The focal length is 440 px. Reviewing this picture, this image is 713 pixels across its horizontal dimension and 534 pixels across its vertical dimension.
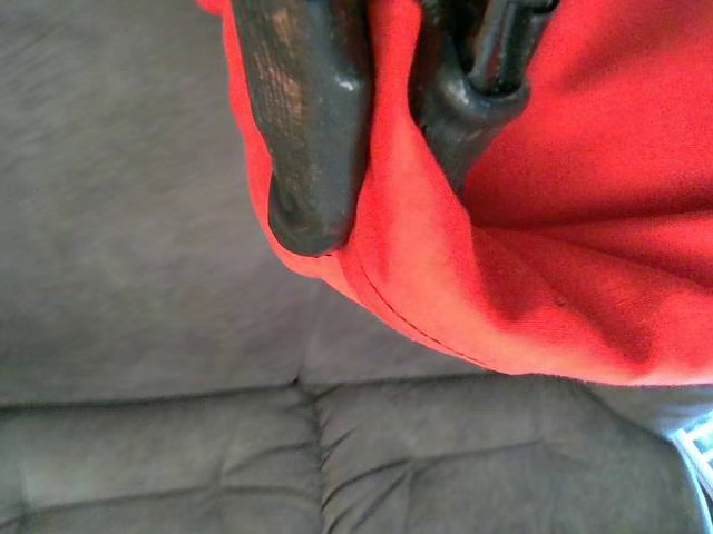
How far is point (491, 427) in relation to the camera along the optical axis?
0.711 meters

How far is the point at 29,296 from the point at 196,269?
15.6cm

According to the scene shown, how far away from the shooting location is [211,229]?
15.97 inches

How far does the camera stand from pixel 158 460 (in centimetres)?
59.8

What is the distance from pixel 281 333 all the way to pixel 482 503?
1.352ft

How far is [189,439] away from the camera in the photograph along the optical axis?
0.616 meters

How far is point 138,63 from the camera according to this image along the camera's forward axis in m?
0.320

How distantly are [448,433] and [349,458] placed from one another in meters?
0.162

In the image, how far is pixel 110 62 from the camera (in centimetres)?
31.4

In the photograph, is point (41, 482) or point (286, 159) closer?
point (286, 159)

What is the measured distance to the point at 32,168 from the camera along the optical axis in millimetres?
332

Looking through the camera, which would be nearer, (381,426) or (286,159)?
(286,159)

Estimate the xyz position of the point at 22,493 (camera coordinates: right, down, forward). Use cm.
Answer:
(-43.1, 28.7, 55.7)

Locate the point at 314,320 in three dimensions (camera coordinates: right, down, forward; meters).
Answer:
(-0.059, 0.069, 0.561)

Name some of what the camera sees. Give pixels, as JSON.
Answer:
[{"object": "red fabric", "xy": [579, 221]}]

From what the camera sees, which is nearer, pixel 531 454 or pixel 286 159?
pixel 286 159

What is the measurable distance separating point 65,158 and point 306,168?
0.359 meters

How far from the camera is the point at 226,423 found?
64.1 centimetres
